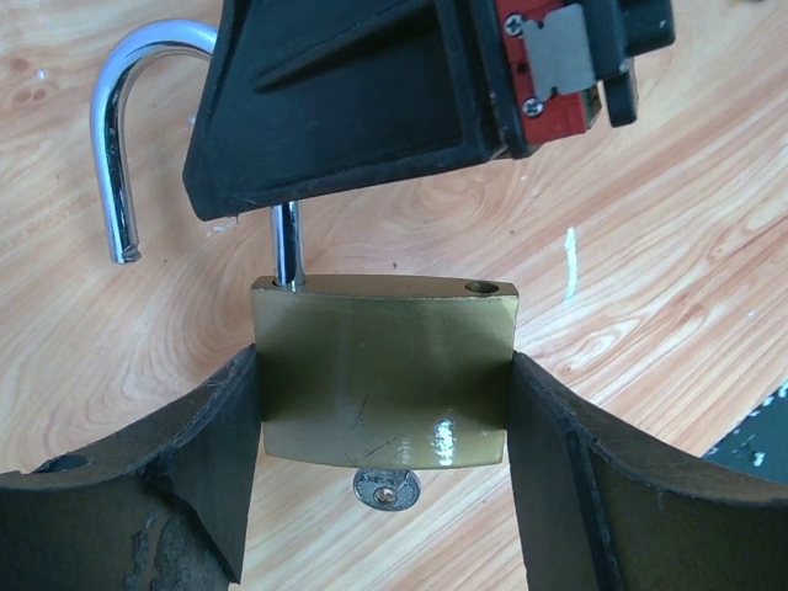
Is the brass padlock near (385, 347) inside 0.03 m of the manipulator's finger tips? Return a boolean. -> true
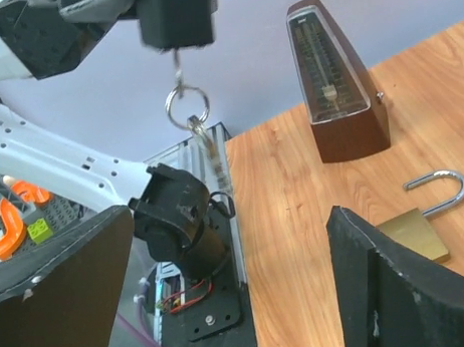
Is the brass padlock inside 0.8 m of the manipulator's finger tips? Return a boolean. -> true
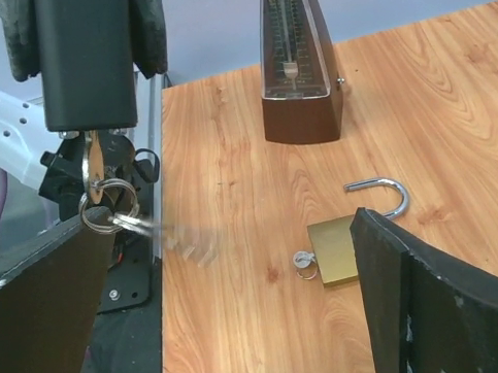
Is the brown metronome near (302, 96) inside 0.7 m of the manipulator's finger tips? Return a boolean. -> true
